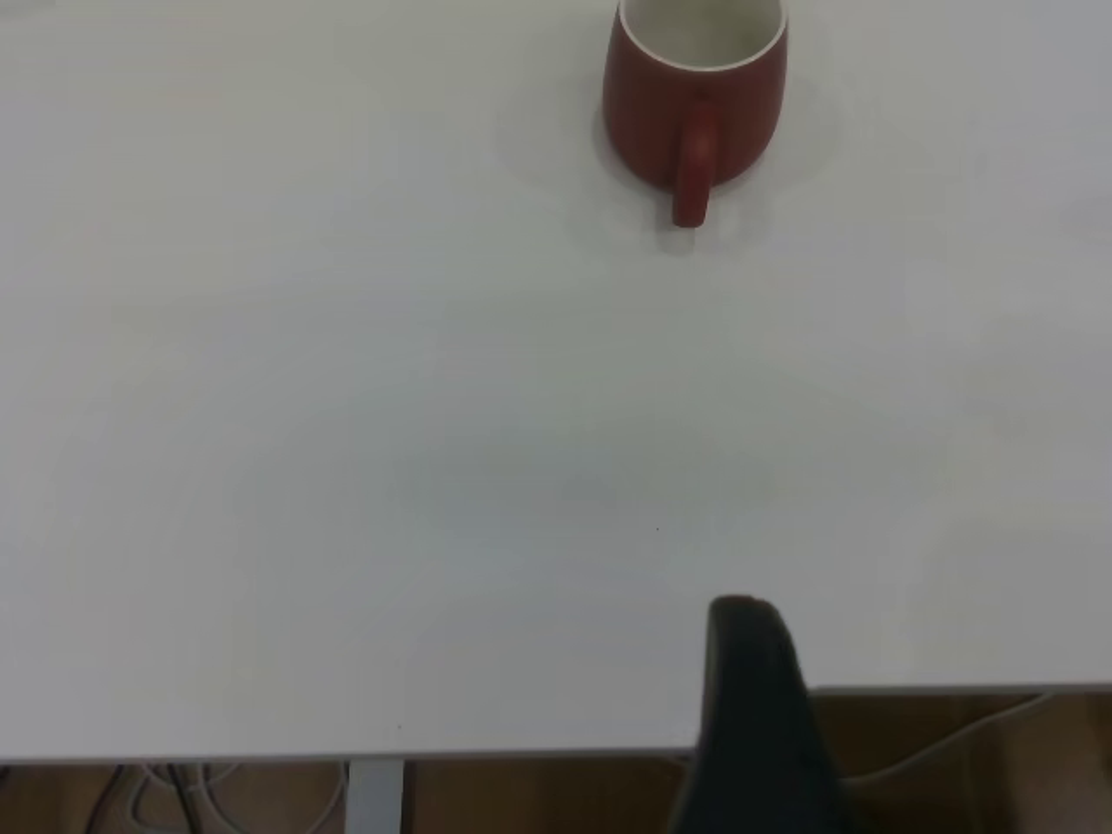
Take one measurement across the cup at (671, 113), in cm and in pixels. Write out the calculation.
True size ≈ 8.9 cm
Edges: (603, 113), (779, 113)
Size in pixels = 779 - 603 = 176 px
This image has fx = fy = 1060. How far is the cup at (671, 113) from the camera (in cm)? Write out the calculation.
Distance = focal length × true size / size in pixels = 1060 × 8.9 / 176 = 53.6 cm
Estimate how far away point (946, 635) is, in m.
0.46
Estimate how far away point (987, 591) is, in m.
0.47
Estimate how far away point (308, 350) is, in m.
0.53
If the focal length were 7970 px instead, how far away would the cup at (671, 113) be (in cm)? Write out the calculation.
Distance = focal length × true size / size in pixels = 7970 × 8.9 / 176 = 403.0 cm
